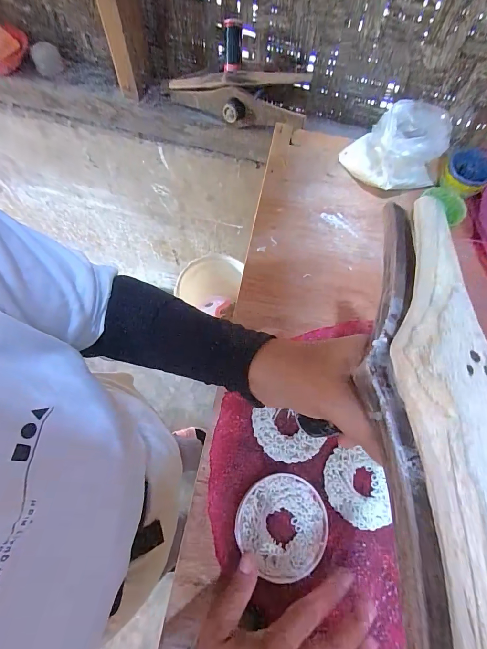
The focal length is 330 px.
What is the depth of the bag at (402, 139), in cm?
47.7
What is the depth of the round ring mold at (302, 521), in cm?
31.1
